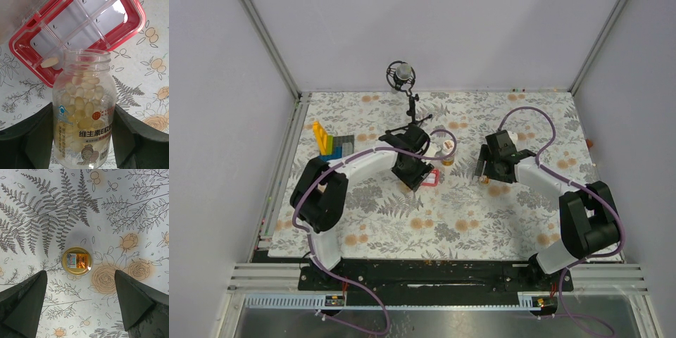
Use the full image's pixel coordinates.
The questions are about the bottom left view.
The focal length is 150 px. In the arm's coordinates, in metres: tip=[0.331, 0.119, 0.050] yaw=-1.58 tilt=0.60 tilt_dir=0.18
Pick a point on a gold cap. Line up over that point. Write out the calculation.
Gold cap: at (77, 261)
Spot straight below the gripper: (84, 263)
Gap right in the image ≈ -0.009 m
Gap up in the image ≈ 0.002 m
Image right, in the arm's axes = (cos(yaw), sin(yaw)) = (cos(-1.58), sin(-1.58)) = (-0.009, -1.000)
Image up, in the arm's axes = (-sin(yaw), cos(yaw)) = (1.000, -0.009)
Move = gap right * image right + gap up * image up = -0.009 * (-0.009, -1.000) + 0.002 * (1.000, -0.009) = (0.002, 0.009) m
Goal = tip + move = (0.331, 0.119) + (0.002, 0.009) = (0.333, 0.128) m
Distance to move = sqrt(0.002^2 + 0.009^2) = 0.009 m
Lined up already (within 0.02 m)? 0.009 < 0.02, so yes
